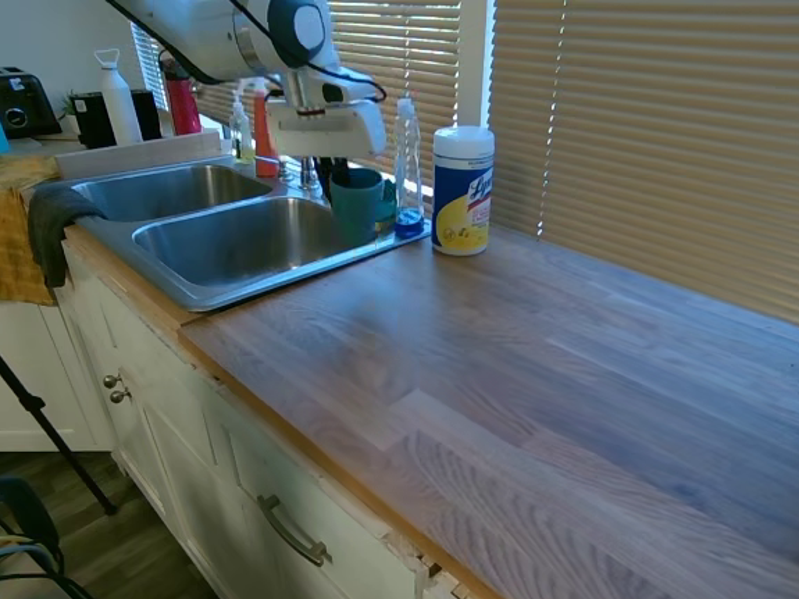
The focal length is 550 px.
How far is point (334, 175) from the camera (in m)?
0.842
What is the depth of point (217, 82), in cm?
71.0
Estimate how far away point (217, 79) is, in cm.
70.0
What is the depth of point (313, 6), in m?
0.662
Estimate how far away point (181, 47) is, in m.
0.649
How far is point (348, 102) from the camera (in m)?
0.734
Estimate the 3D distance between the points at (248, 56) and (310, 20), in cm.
8.7
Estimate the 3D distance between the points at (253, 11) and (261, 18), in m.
0.013
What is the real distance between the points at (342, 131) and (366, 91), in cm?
6.5
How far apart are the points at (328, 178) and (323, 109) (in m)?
0.107
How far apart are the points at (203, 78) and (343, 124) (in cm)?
18.7
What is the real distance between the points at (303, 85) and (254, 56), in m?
0.101
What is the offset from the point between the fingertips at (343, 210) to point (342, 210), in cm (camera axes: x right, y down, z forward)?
0.0, 0.3, -1.4
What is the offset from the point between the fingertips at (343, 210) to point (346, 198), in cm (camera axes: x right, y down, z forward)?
0.7, -1.5, -1.9
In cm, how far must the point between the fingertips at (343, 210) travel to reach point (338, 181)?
5.6
